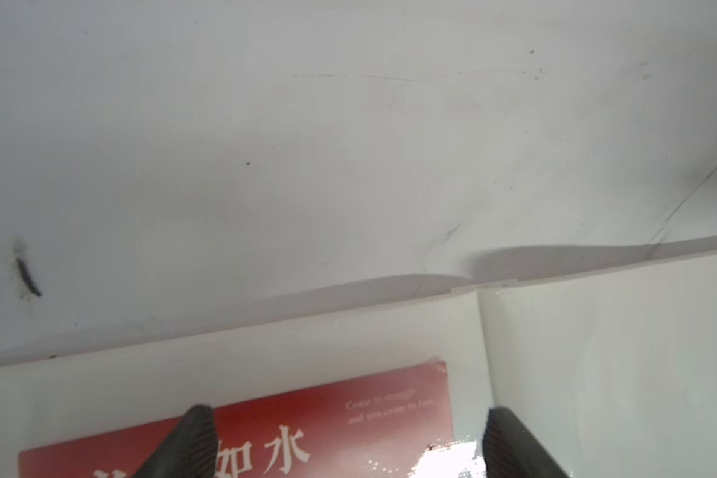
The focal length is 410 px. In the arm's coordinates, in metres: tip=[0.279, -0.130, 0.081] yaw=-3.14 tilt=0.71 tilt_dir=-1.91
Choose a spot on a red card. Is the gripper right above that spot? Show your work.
Red card: at (337, 465)
Spot straight below the gripper: (319, 383)
Offset right in the picture ≈ 0.008 m
Offset up in the picture ≈ -0.027 m
Picture right, in the arm's axes = (cos(yaw), sin(yaw)) = (cos(-3.14), sin(-3.14)) = (-1.000, -0.002)
Picture up, in the arm's axes = (-sin(yaw), cos(yaw)) = (0.002, -1.000)
Move = offset right · picture right + offset up · picture up = 0.008 · (-1.000, -0.002) + (-0.027) · (0.002, -1.000) = (-0.008, 0.027) m
Goal = tip + move = (0.279, -0.130) + (-0.008, 0.027) = (0.271, -0.103) m
Distance to move = √((-0.008)² + 0.027²) = 0.028 m
Lined up (within 0.02 m)? 0.028 ≥ 0.02, so no
